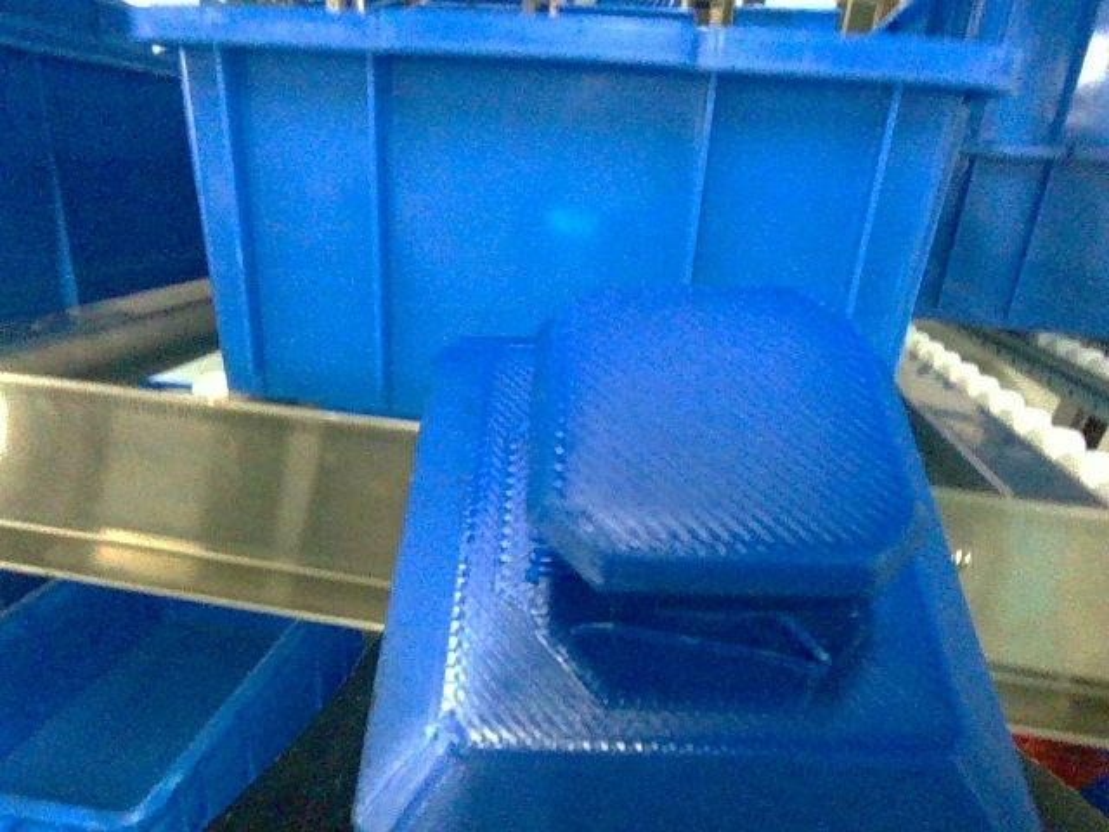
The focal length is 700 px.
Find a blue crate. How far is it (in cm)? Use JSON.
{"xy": [1023, 241], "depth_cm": 67.0}
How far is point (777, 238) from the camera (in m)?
0.28
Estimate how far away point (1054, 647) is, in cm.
25.4
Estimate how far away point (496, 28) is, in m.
0.25
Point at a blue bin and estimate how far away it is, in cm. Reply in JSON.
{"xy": [425, 177], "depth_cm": 28.7}
